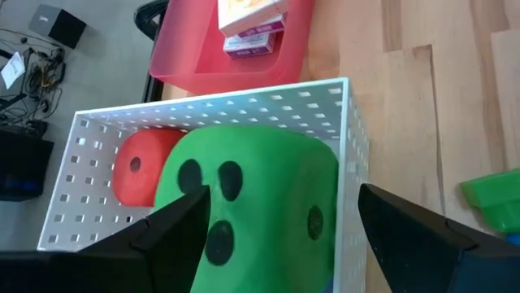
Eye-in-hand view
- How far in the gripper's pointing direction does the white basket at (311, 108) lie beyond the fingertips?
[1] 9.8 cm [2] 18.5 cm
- 1
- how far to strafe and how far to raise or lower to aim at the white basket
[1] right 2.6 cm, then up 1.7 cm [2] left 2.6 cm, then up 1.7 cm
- 1
